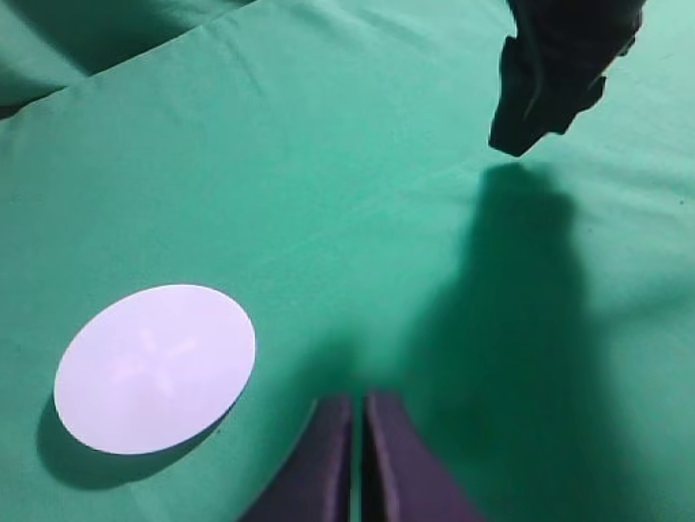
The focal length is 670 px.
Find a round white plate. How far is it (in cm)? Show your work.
Location: (154, 367)
Edges: (59, 417), (250, 321)
Size in the image = √((250 − 59)² + (417 − 321)²) = 214 px
Physical size ≈ 11.8 cm
Depth = focal length × physical size ÷ size in the image = 670 × 11.8 ÷ 214 = 36.9 cm
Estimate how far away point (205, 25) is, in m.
0.695
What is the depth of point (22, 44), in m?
0.655
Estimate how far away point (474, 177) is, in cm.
44.1
